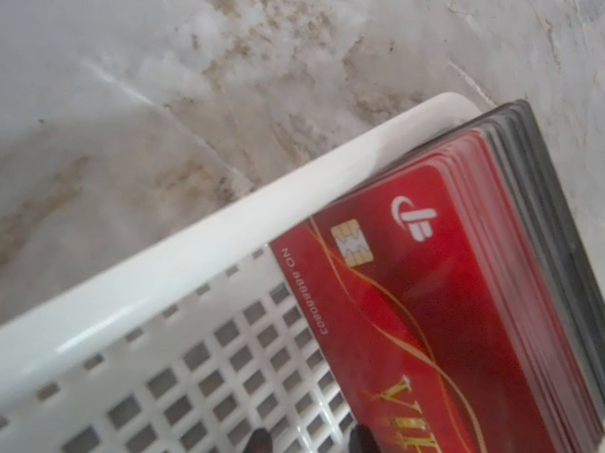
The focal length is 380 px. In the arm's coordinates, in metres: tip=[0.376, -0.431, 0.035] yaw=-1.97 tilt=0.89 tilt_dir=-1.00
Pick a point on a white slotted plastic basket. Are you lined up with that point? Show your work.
White slotted plastic basket: at (61, 442)
Where the gripper would land if lowered vertically: (293, 438)
Error right in the picture ≈ -0.054 m
Error up in the picture ≈ 0.008 m
Picture right, in the arm's axes = (cos(yaw), sin(yaw)) = (cos(-1.97), sin(-1.97)) = (-0.389, -0.921)
Picture up, in the arm's axes = (-sin(yaw), cos(yaw)) = (0.921, -0.389)
Move = error right × picture right + error up × picture up = -0.054 × (-0.389, -0.921) + 0.008 × (0.921, -0.389) = (0.028, 0.047) m
New position = tip + move = (0.376, -0.431) + (0.028, 0.047) = (0.404, -0.384) m
Length of the move = √(0.028² + 0.047²) = 0.055 m
Lined up (within 0.02 m)? 0.055 ≥ 0.02, so no
